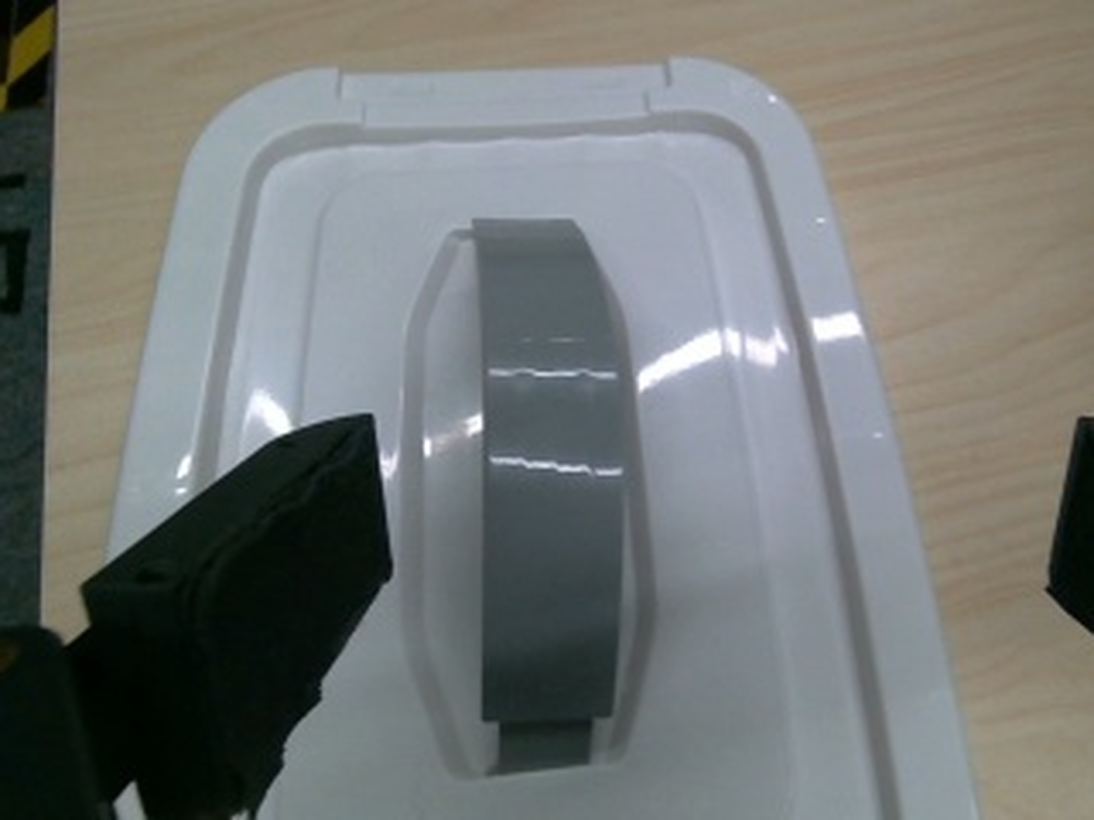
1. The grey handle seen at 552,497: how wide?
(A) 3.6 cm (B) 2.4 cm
(B) 2.4 cm
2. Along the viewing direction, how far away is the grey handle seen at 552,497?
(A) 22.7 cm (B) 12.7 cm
(B) 12.7 cm
